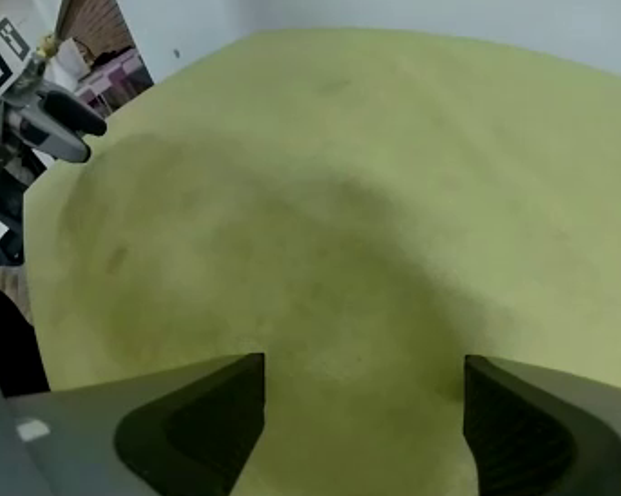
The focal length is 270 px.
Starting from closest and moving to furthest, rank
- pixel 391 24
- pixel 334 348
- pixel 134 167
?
1. pixel 334 348
2. pixel 134 167
3. pixel 391 24

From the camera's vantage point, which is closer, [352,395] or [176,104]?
[352,395]

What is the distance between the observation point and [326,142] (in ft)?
0.71

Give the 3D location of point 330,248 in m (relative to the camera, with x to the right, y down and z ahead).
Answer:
(0.011, 0.001, 0.155)

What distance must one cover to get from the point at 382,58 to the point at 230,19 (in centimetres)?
71.7

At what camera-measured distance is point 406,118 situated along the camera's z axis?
209 millimetres

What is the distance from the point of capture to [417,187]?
16.2 centimetres

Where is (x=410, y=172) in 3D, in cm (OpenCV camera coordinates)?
(6.6, -5.1, 17.1)

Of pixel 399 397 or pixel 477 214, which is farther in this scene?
pixel 477 214

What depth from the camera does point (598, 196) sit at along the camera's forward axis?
0.374ft

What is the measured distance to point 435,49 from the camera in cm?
28.9

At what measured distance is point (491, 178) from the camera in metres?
0.15

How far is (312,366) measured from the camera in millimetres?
122

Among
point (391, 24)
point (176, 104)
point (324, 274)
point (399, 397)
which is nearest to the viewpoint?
point (399, 397)

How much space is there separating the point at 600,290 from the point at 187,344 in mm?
221

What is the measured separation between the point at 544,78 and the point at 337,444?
0.38 meters

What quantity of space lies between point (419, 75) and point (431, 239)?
8.93 inches

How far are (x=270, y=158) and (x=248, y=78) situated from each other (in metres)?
0.22

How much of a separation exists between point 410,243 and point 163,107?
0.43 meters

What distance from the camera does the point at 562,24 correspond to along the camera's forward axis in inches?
8.47

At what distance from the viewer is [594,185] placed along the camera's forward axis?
0.12m

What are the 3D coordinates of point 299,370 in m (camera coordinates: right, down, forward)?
(-0.006, 0.056, 0.122)

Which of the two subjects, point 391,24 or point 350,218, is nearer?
point 350,218
